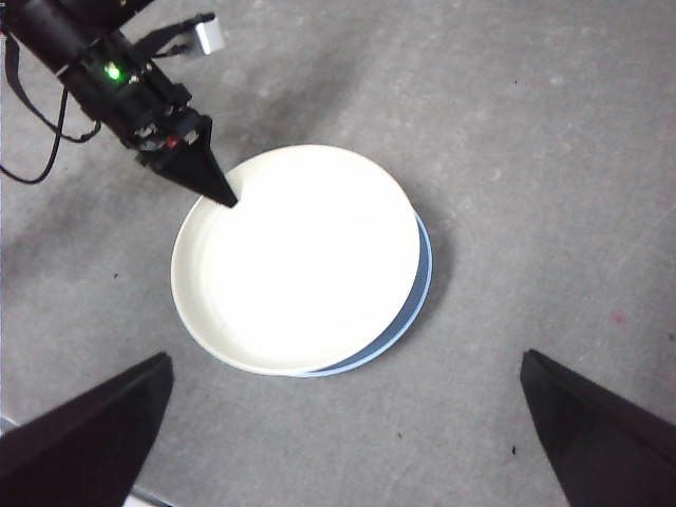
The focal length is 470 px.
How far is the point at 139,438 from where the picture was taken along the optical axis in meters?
0.107

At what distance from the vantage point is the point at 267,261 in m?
0.422

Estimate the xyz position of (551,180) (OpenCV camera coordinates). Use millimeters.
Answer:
(191, -67, 445)

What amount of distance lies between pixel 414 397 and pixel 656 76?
0.408 m

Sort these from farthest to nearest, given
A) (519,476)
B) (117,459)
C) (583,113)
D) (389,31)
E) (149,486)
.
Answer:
(389,31)
(583,113)
(149,486)
(519,476)
(117,459)

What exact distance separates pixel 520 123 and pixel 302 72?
0.259m

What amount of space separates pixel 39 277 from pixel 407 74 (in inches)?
17.51

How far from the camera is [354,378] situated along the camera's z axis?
38.4 cm

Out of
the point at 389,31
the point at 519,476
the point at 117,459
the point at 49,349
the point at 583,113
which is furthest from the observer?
the point at 389,31

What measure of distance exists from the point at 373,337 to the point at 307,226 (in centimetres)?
12.7

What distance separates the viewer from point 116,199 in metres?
0.515

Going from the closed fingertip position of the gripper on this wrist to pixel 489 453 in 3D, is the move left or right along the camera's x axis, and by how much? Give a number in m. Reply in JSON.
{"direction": "right", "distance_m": 0.102}

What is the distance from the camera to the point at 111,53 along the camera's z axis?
0.329 m

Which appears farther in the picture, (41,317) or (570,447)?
(41,317)

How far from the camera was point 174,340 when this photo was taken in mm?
424

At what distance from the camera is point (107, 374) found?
42.0 cm

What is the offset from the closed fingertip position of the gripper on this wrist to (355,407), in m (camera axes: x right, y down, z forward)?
(0.006, 0.092, 0.251)

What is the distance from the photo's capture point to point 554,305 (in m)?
0.388

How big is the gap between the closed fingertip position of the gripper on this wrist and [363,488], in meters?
0.264

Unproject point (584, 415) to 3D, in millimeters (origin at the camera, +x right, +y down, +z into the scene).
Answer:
(47, 32, 94)

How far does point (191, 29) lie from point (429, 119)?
0.253m

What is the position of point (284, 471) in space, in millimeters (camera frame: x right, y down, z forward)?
(-46, 165, 360)

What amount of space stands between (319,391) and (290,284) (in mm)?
92

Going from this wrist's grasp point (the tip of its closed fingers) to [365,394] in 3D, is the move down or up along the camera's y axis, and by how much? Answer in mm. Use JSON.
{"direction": "down", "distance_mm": 83}

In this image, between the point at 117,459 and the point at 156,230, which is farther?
the point at 156,230

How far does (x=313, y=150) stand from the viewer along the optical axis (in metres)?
0.424

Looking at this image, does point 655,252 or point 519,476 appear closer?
point 519,476
